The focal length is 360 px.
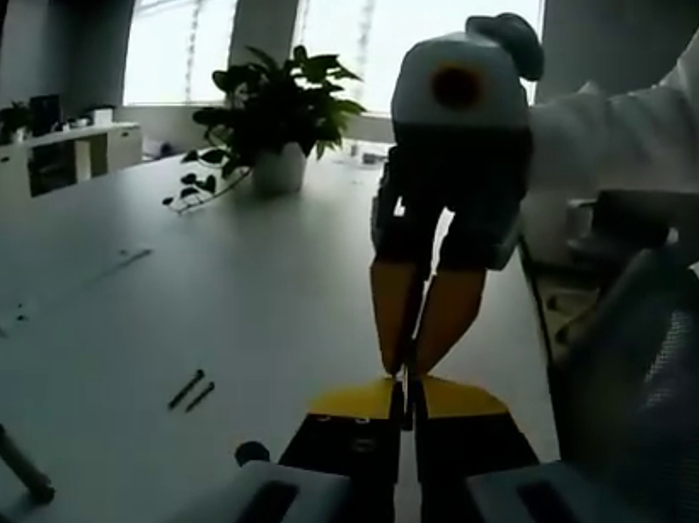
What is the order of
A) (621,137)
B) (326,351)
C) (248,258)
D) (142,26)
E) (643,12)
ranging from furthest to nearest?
(142,26)
(643,12)
(248,258)
(326,351)
(621,137)

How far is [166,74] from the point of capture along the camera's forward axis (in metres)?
2.946

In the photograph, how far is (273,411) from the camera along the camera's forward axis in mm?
279

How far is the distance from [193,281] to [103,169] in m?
2.926

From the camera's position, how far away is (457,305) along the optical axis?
14.3 centimetres

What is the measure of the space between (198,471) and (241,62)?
300.1cm

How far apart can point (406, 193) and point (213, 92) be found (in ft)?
10.709

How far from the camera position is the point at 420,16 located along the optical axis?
2.017 m

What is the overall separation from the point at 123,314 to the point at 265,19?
2790mm

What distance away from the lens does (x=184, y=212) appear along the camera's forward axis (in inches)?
27.21

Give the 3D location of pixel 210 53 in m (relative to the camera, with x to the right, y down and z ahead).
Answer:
(-1.332, -1.808, 2.703)

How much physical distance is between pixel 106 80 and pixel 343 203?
436.1 cm

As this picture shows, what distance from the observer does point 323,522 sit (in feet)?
0.170

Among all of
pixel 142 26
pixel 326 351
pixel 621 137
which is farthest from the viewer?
pixel 142 26

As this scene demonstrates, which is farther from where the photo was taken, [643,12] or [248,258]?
[643,12]

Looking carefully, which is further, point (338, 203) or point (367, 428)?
point (338, 203)

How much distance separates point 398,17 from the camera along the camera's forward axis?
2072 millimetres

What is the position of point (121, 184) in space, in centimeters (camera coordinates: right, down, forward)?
(-64.7, -19.0, 85.1)

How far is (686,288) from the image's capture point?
7.82 inches

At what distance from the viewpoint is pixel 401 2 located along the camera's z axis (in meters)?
2.017

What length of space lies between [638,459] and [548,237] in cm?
236.2

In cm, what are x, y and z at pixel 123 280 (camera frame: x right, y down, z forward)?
(-31.5, 3.4, 43.1)

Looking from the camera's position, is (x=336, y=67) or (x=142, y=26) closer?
(x=336, y=67)
